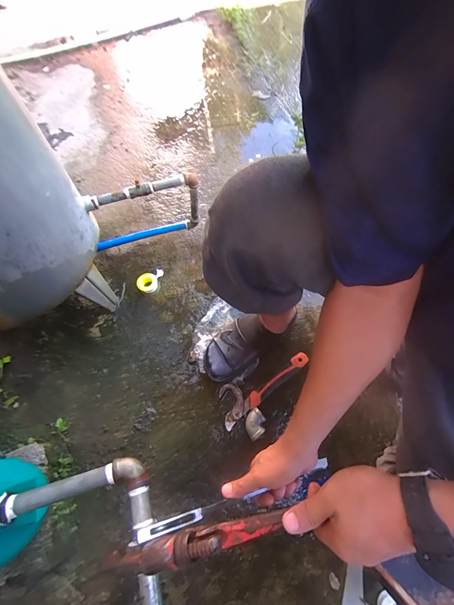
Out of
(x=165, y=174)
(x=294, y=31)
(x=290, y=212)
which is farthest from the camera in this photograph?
(x=294, y=31)

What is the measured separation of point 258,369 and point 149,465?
0.31 metres

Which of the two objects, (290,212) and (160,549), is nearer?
(290,212)

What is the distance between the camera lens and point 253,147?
101.7 cm

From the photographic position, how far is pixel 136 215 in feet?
2.89

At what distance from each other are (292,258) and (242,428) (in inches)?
18.22

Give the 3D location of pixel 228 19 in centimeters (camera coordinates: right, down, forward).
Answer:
(0.9, -140.6, 139.4)

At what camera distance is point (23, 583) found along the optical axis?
50.3cm

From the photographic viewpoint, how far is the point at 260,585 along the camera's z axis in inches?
20.33

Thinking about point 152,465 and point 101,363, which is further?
point 101,363

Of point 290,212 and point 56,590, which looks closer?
point 290,212

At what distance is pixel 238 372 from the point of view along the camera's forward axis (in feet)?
2.16

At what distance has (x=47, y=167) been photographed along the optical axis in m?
0.47

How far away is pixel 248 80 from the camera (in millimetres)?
1177

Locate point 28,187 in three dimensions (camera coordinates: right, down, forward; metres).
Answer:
(-0.294, -0.170, 0.417)

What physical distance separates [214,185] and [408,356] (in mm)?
767

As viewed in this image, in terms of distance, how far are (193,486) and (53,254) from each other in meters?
0.53

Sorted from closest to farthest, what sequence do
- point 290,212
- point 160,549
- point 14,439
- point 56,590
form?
point 290,212, point 160,549, point 56,590, point 14,439

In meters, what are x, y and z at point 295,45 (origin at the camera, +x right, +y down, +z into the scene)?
(0.318, -1.203, 1.314)

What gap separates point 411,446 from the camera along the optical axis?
1.291 feet

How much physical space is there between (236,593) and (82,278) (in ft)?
2.20

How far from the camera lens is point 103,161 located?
0.98 metres

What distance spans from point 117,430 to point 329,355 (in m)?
0.51
